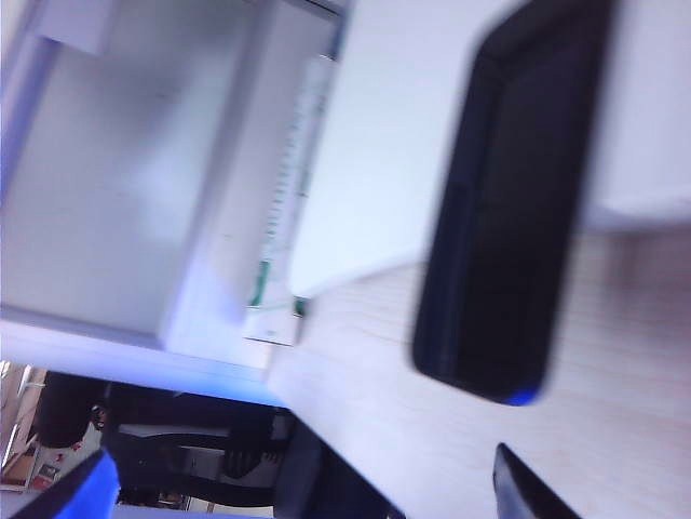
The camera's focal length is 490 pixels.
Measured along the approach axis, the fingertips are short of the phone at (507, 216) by 4.1 in.
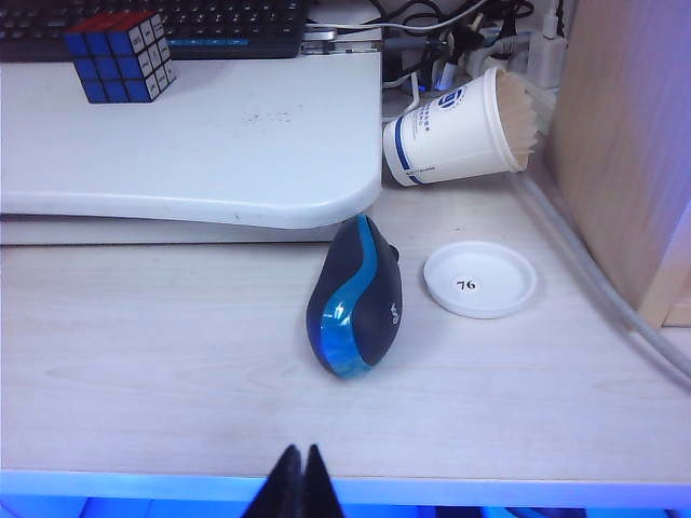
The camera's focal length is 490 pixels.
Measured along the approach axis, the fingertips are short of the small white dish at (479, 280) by 8.0 in.
